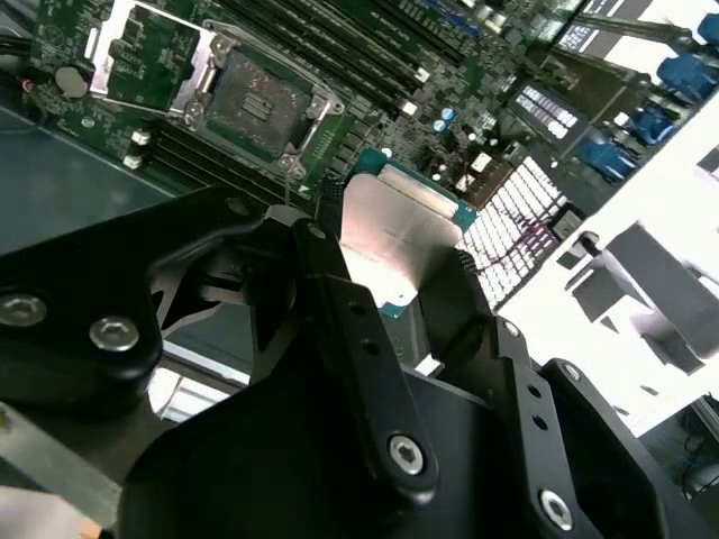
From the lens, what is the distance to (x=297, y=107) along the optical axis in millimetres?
304

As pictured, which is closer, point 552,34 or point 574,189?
point 574,189

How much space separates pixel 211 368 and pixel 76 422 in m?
0.182

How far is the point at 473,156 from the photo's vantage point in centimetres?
31.5

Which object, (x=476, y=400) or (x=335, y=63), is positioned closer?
(x=476, y=400)

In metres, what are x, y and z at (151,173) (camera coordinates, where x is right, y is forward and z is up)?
(-0.154, 0.332, 0.070)

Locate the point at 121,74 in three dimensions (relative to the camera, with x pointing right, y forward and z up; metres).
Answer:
(-0.158, 0.297, 0.130)

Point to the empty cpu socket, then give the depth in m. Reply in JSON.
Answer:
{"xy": [253, 101], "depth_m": 0.303}

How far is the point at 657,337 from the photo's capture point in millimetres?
431

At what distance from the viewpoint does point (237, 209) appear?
0.106 metres

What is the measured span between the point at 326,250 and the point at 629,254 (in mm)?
333

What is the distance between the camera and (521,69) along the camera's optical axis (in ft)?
0.951

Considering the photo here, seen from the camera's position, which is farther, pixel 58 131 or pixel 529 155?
pixel 58 131

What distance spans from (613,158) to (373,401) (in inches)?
7.17

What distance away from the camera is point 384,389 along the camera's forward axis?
0.234ft

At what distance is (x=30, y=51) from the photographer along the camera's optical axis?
0.300 meters

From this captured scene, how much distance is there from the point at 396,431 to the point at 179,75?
30.4 cm

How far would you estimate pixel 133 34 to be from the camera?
0.284 meters
